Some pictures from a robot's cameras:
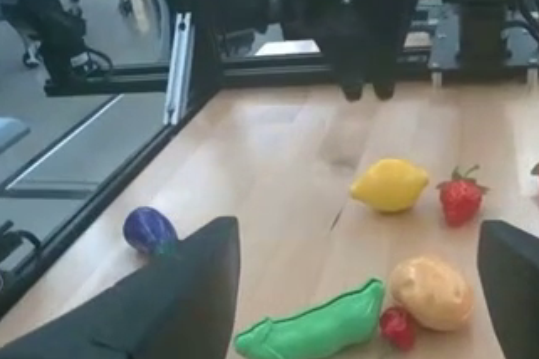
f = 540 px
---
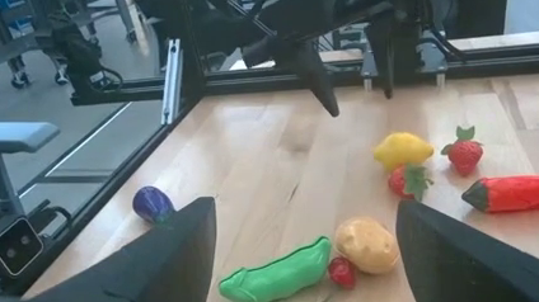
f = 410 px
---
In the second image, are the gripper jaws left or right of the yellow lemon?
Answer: left
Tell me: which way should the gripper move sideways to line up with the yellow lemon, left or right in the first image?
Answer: right
